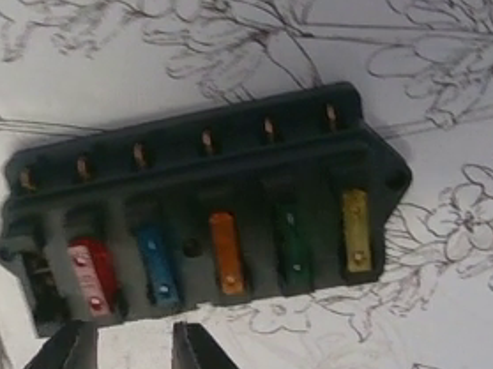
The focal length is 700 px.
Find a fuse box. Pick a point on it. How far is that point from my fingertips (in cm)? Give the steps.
Where the fingertips would meet: at (116, 339), depth ≈ 14.9 cm
Fuse box: at (200, 225), depth ≈ 16.4 cm
Forward = object depth - fingertip depth = 16.4 - 14.9 = 1.5 cm
Right of the fingertips ≈ 1.9 cm
Down from the fingertips ≈ -2.5 cm
Total distance = √(forward² + right² + down²) = √(1.5² + 1.9² + (-2.5)²) = 3.5 cm
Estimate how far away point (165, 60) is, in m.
0.178
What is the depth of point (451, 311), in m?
0.201
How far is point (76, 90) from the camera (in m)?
0.183
